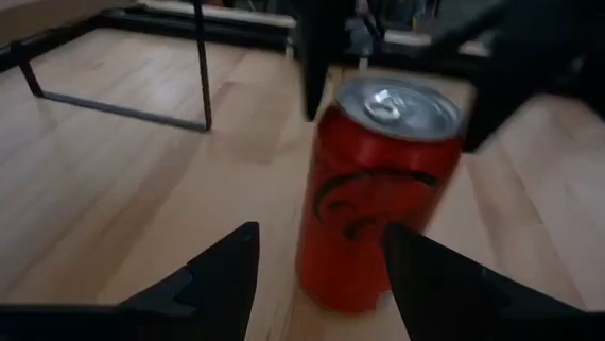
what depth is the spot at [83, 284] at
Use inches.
around 7.8 inches
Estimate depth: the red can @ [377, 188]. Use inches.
around 5.4 inches
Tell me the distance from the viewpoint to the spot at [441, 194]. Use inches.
around 5.9 inches
